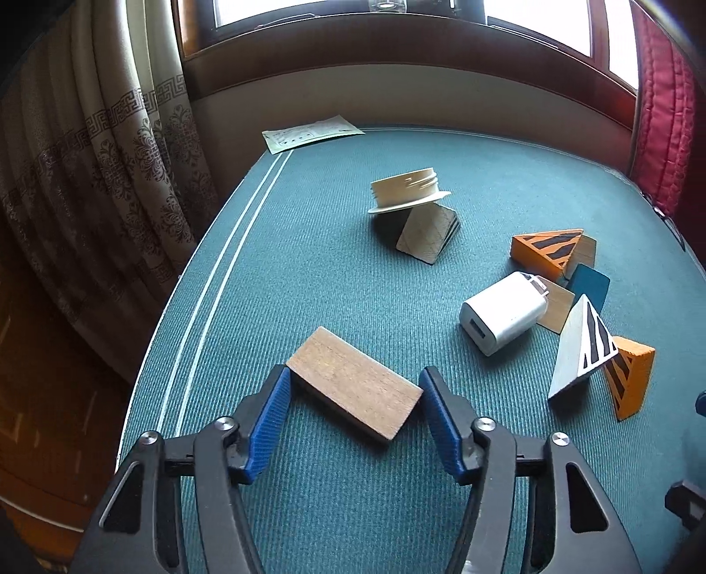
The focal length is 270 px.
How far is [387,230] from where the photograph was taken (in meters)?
0.203

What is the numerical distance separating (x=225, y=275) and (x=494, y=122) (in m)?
0.554

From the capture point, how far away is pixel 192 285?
0.583ft

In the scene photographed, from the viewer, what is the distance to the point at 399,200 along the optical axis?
0.176 m

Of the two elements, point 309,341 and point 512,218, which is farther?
point 512,218

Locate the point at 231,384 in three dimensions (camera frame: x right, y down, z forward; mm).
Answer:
(-64, 45, 128)

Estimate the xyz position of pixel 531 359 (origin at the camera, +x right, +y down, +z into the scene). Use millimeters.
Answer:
(100, 34, 126)

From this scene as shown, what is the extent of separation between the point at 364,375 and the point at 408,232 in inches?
4.32

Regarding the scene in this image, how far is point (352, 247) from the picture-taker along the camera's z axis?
0.193m

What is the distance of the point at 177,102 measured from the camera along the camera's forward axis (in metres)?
0.348

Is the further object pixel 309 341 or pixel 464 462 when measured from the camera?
pixel 309 341

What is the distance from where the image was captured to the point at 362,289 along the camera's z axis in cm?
16.7

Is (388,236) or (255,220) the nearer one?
(388,236)

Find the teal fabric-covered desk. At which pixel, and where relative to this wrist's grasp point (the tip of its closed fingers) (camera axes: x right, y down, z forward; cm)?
(309,274), offset (-2.9, -5.1, 4.7)

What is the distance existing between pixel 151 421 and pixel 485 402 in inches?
7.12

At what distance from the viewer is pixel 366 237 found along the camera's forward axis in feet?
0.651

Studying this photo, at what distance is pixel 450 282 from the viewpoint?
16.6 cm

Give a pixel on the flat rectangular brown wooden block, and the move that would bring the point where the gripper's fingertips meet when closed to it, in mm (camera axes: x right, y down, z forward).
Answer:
[354, 383], offset (1, 2, -18)

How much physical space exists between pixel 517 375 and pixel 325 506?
11.4 cm
